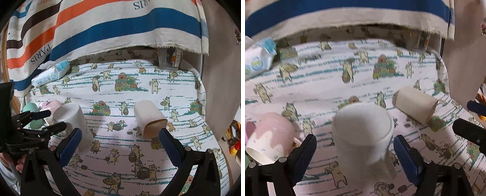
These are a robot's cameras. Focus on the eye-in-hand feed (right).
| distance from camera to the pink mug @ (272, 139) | 13 cm |
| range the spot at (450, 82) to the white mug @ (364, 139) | 47 cm |
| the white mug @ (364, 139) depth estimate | 11 cm |
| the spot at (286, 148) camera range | 16 cm |
